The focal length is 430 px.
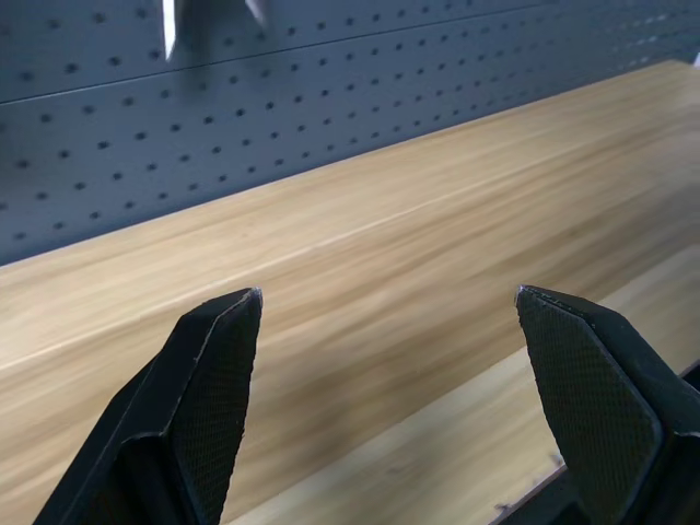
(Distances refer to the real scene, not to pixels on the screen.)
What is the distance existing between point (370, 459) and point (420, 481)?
2.3 cm

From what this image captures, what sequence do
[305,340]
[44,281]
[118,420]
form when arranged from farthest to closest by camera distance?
[44,281], [305,340], [118,420]

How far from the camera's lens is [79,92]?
280 mm

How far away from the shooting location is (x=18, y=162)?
0.943ft

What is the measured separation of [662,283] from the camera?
0.871ft

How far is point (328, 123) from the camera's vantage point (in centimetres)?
38.7

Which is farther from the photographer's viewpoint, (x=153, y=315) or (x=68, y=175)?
(x=68, y=175)

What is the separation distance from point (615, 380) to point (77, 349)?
26.0cm

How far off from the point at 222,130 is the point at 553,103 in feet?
1.206

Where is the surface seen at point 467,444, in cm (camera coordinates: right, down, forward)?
(5.4, 8.2, 19.7)

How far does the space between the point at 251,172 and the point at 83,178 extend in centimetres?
12.8

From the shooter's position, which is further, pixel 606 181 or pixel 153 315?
pixel 606 181

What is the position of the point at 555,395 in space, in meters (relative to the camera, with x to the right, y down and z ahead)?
(0.041, 0.026, 0.086)

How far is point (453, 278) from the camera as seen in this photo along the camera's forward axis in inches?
10.90

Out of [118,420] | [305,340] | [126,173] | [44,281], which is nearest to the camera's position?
[118,420]

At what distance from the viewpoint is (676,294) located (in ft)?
0.847

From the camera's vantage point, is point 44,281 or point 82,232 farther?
point 82,232

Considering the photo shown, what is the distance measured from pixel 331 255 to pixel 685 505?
0.246 m

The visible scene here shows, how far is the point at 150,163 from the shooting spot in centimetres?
33.2

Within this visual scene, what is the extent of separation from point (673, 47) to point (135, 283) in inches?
28.47

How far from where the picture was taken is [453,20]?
1.258ft

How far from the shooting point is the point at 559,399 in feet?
0.277

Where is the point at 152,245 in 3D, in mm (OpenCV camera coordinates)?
(-140, -15, 308)
